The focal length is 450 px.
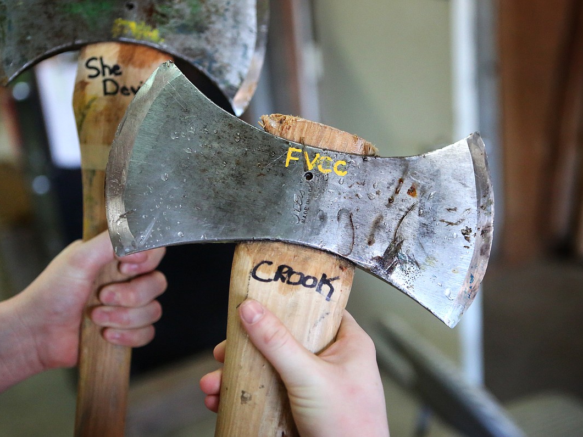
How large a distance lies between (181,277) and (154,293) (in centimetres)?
77

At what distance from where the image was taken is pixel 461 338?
1.79 m

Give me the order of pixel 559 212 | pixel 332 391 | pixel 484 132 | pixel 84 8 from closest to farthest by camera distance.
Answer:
pixel 332 391 → pixel 84 8 → pixel 484 132 → pixel 559 212

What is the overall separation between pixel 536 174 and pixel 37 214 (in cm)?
297

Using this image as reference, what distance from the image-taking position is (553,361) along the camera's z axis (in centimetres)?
223

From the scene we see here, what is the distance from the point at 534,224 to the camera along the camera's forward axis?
319 centimetres

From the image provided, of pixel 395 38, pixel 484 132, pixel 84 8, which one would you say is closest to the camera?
pixel 84 8

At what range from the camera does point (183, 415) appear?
1.72 meters

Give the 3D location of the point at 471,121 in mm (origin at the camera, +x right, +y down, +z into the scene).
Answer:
(591, -319, 1486)

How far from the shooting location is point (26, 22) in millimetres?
694

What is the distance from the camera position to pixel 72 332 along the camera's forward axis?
86 cm

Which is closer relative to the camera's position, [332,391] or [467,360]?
[332,391]

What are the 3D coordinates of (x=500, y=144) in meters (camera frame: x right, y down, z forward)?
(1.27, -0.45, 2.75)

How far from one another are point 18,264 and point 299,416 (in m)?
2.00

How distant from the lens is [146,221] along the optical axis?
0.51 metres

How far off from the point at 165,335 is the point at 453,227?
1.44m

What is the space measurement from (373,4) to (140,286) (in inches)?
44.1

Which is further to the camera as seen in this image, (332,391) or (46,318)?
(46,318)

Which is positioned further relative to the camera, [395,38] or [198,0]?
[395,38]

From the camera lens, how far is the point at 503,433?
4.04 feet

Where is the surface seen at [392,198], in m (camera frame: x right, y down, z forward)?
(0.12, -0.02, 0.53)

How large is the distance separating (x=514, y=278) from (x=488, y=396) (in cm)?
184

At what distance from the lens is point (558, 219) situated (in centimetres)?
324
